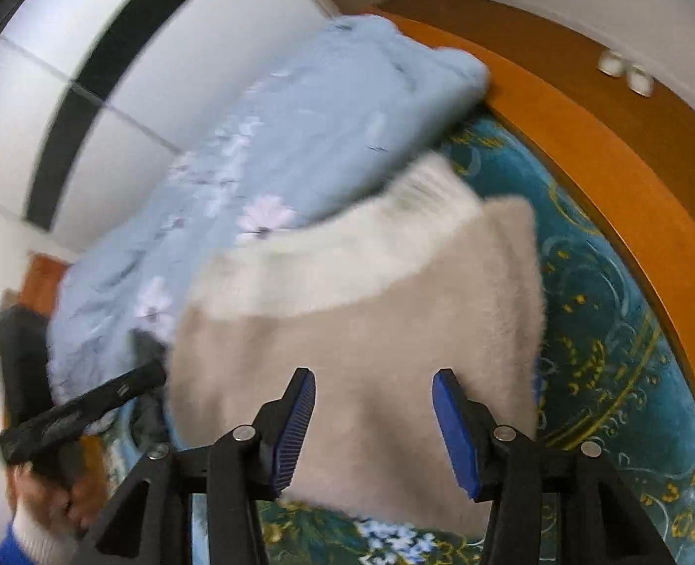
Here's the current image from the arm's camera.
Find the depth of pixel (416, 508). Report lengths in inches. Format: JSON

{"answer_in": 4.9}

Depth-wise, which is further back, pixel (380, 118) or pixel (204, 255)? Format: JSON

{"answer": "pixel (204, 255)"}

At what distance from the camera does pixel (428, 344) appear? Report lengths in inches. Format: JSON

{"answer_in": 5.9}

